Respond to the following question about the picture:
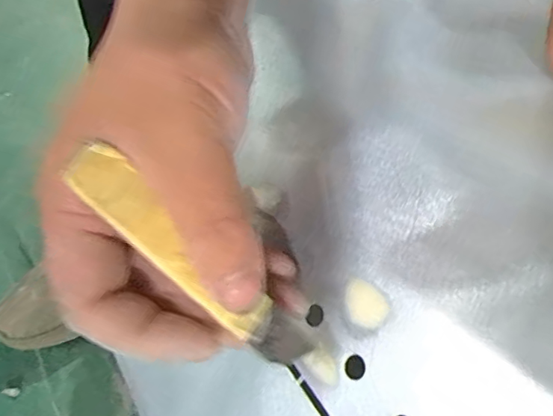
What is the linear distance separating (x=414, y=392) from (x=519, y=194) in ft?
0.26

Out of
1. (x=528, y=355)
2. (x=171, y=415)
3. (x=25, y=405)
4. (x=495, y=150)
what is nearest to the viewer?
(x=528, y=355)

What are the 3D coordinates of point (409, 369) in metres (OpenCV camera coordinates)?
(0.048, 0.058, 0.185)

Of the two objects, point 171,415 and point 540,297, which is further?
point 171,415

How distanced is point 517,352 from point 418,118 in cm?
9.5

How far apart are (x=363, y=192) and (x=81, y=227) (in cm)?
11.1

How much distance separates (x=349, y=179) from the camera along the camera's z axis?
0.726 feet

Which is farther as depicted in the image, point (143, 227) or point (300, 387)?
point (300, 387)

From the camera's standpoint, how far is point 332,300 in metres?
0.21

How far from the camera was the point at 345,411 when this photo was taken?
198 millimetres

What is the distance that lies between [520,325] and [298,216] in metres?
0.10

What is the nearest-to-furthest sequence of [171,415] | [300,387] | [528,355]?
[528,355] → [300,387] → [171,415]

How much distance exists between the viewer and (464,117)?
19.5cm

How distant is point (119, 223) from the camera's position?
0.17 m

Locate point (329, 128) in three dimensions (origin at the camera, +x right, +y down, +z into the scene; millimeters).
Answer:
(24, -37, 237)

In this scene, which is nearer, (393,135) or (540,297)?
(540,297)

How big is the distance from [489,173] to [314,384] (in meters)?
0.11

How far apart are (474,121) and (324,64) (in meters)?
0.09

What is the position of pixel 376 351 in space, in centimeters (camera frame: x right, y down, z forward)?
(3.8, 5.4, 19.5)

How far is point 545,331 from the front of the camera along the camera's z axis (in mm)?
160

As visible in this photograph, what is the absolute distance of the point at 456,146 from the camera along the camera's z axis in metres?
0.19

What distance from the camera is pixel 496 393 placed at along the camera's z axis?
0.16 meters

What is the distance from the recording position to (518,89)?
183 mm
